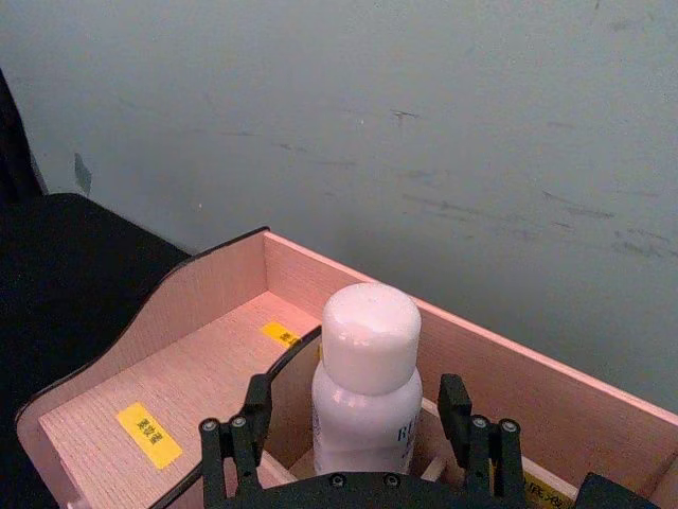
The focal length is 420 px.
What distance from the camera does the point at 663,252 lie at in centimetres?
23.0

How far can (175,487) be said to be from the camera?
7.29 inches

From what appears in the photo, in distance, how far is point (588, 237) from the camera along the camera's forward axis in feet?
0.823

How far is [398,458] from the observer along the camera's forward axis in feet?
0.533

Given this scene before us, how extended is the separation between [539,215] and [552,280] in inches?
1.81

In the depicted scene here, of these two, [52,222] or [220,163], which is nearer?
[220,163]

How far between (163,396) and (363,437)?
15.0 cm

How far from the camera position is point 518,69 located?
237 millimetres

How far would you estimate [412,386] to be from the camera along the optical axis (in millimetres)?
156

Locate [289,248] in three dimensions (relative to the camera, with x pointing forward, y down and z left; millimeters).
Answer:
(304, -4, 34)

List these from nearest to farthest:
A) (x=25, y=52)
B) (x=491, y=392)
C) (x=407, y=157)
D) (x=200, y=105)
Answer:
1. (x=491, y=392)
2. (x=407, y=157)
3. (x=200, y=105)
4. (x=25, y=52)

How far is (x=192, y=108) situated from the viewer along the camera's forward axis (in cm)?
44.4

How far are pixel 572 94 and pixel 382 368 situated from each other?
18.9 cm

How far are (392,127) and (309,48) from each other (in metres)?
0.092

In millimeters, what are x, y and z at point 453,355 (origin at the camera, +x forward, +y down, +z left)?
(237, 57, -67)

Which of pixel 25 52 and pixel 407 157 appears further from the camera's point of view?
pixel 25 52

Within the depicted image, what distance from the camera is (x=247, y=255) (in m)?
0.315
